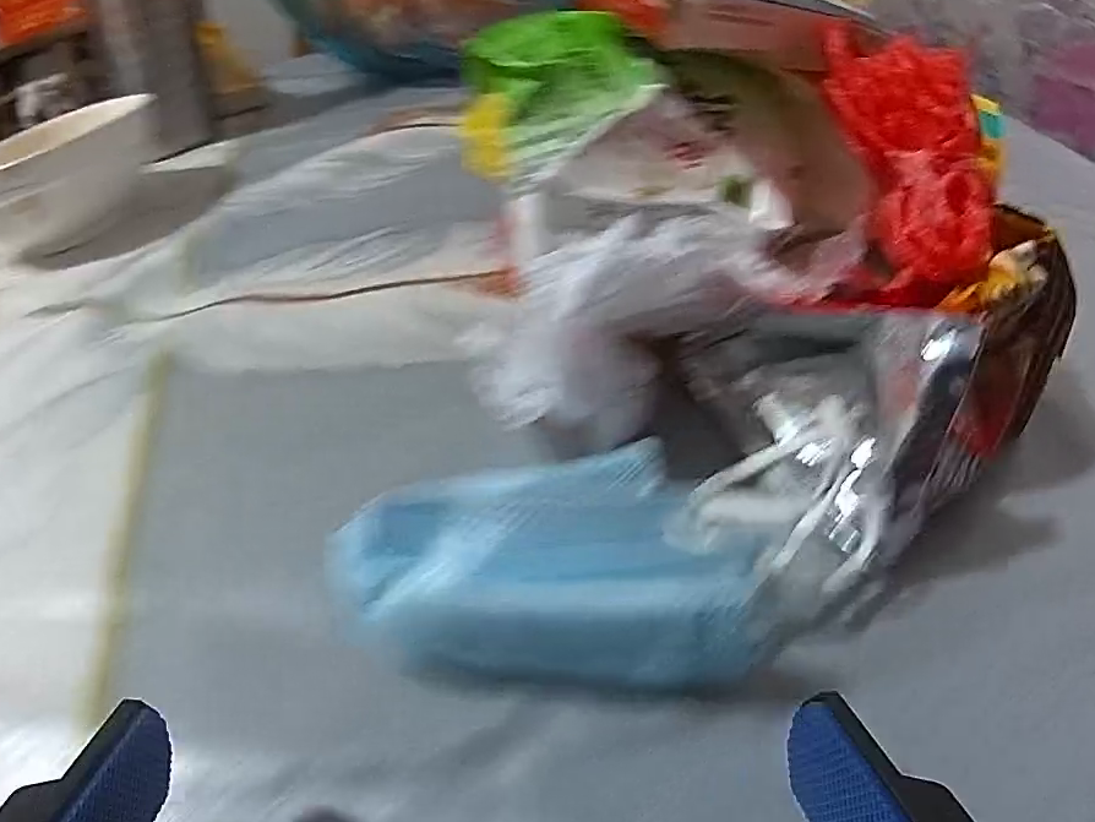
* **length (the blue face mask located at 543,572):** 7.5 cm
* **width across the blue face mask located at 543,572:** 4.0 cm
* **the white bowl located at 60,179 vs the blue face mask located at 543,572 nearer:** The blue face mask
